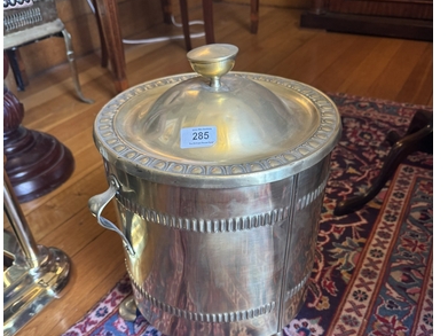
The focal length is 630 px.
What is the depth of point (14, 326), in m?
1.129
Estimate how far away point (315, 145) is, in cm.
84.8
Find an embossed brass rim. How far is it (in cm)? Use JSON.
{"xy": [218, 173], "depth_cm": 80.0}
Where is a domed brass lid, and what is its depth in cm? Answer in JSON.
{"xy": [218, 125], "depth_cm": 84.6}
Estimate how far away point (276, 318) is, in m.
0.989
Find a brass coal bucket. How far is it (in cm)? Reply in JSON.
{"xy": [218, 198], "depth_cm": 82.2}
